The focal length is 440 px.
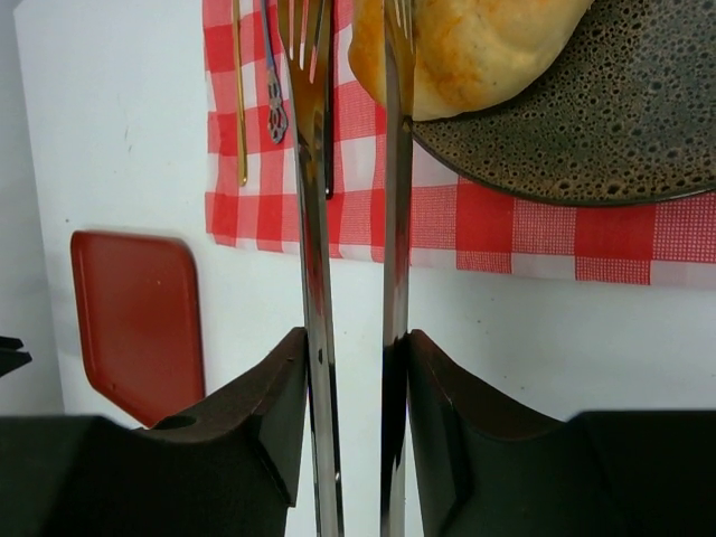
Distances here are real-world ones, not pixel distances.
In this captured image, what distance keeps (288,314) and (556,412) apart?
0.20m

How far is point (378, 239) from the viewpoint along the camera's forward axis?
25.7cm

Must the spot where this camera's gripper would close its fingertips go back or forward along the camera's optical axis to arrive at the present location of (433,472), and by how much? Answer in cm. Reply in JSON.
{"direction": "back", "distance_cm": 5.3}

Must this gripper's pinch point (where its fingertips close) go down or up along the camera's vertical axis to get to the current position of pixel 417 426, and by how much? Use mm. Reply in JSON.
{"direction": "down", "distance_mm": 20}

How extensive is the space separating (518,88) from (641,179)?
0.184 ft

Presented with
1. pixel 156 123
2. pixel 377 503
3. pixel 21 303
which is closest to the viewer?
pixel 377 503

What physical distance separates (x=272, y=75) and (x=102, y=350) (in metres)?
0.48

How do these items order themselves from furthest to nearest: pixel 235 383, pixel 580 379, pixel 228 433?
pixel 580 379, pixel 235 383, pixel 228 433

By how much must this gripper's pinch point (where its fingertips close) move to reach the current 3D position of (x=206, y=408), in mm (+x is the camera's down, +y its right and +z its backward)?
(4, -27, 67)

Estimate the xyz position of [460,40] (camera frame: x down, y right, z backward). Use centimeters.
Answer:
(-8.1, 3.3, -15.2)

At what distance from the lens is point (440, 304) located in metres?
0.24

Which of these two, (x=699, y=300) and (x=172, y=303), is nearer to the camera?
(x=699, y=300)

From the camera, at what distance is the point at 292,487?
4.28 inches

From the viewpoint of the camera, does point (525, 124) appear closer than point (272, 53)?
Yes

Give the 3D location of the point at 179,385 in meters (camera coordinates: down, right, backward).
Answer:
(0.116, -0.195, -0.458)

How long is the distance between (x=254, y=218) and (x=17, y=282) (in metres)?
0.65

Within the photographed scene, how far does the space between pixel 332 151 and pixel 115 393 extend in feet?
1.64

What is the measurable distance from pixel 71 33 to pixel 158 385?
17.22 inches

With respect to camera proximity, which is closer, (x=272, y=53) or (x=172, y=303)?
(x=272, y=53)

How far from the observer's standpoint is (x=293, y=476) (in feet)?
0.36

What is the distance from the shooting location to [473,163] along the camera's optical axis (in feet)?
0.65

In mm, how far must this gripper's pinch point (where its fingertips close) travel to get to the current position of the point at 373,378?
142

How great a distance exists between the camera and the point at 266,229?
1.069 ft

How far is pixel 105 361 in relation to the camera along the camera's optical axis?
591 mm

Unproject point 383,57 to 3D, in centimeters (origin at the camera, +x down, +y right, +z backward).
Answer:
(-8.5, 0.7, -17.3)

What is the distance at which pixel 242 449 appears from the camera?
0.207 feet

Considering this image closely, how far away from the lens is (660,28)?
0.16 meters
